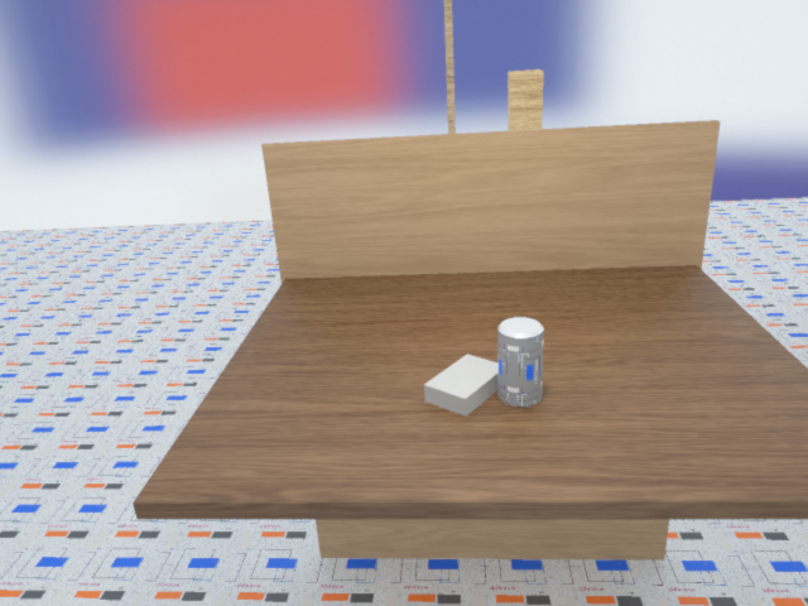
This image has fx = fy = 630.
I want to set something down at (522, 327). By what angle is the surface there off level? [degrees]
1

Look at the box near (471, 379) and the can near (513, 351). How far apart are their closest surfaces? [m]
0.006

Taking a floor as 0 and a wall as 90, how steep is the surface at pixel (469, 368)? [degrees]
0

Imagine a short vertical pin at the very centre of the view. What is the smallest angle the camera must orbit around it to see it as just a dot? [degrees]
67

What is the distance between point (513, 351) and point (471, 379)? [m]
0.094

